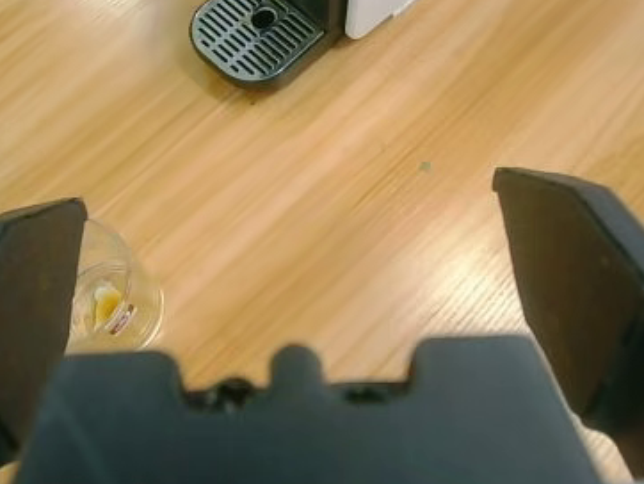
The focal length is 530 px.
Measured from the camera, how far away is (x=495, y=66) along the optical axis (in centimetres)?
40.8

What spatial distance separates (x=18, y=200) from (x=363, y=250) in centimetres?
24.4

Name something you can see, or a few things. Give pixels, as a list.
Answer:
- clear glass [112,298]

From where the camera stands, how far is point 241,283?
347mm

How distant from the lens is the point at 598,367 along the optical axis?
0.084m

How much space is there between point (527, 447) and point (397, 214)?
322mm

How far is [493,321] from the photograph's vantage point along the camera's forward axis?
0.347m

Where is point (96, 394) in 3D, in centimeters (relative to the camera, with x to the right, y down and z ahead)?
(-2.3, 1.6, 5.4)

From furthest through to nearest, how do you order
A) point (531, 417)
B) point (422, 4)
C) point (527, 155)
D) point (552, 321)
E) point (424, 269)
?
point (422, 4) → point (527, 155) → point (424, 269) → point (552, 321) → point (531, 417)

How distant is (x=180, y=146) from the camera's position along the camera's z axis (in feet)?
1.234

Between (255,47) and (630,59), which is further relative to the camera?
(630,59)

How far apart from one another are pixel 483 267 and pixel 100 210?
10.38 inches

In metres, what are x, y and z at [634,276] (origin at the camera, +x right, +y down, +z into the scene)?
(0.043, 0.005, 0.077)

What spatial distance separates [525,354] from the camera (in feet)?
0.189

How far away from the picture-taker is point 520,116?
0.395 metres

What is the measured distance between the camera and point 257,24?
38.3 cm

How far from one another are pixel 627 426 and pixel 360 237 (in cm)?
27.8

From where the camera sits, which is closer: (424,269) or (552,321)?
(552,321)
